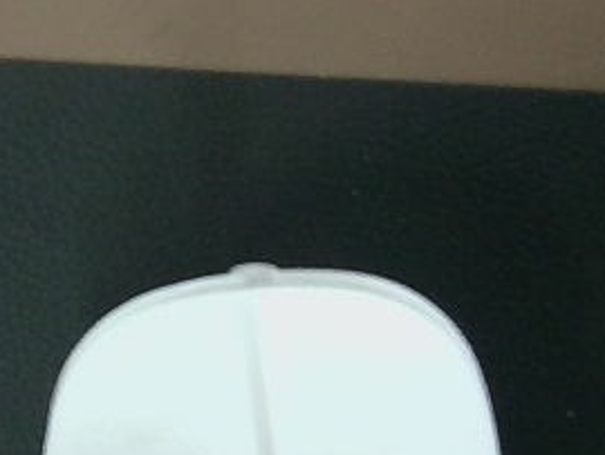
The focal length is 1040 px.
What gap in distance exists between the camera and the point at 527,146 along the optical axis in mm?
170

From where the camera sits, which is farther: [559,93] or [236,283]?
[559,93]

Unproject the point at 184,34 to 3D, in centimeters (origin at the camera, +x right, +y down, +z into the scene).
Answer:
(-1.8, -3.0, 16.1)

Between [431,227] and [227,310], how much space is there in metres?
0.05

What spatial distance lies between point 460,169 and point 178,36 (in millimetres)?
49

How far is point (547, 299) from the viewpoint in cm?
17.3

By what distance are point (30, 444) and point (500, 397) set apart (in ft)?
0.25

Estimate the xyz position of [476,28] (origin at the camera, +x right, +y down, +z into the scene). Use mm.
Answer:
(27, -31, 168)

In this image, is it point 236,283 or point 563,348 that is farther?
point 563,348

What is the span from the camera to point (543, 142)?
0.17 metres

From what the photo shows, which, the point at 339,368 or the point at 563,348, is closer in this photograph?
the point at 339,368

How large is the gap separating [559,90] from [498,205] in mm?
20

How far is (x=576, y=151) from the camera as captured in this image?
0.562ft

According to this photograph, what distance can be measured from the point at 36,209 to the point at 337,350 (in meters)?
0.06

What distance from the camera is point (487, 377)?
0.567 feet

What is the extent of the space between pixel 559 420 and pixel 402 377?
2.24 inches

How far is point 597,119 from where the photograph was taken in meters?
0.17

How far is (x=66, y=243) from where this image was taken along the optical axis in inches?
6.29

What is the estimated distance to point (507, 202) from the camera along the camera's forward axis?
0.559 feet

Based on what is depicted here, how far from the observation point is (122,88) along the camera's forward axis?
6.28 inches

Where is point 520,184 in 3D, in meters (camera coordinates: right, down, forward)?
(0.035, -0.007, 0.171)
